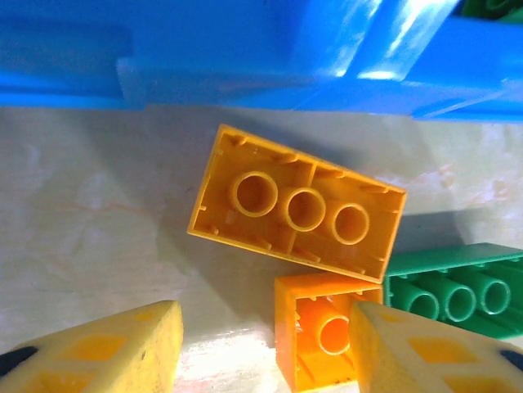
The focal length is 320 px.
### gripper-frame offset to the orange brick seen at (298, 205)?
right by 1.0 cm / up by 1.9 cm / forward by 2.0 cm

